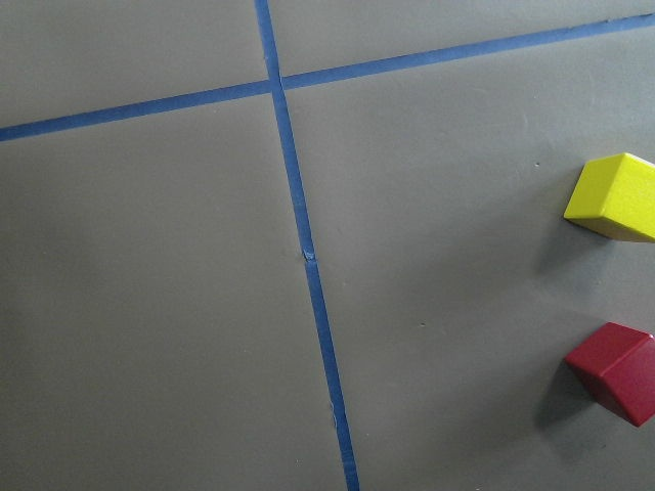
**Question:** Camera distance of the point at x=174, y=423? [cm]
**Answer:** 36.6 centimeters

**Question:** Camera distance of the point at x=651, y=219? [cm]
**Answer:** 32.8 centimeters

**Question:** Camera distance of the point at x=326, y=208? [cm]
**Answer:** 36.7 centimeters

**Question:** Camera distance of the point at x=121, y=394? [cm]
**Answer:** 36.4 centimeters

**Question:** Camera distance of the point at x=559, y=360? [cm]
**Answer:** 38.0 centimeters

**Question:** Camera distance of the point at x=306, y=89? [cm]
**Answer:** 36.3 centimeters

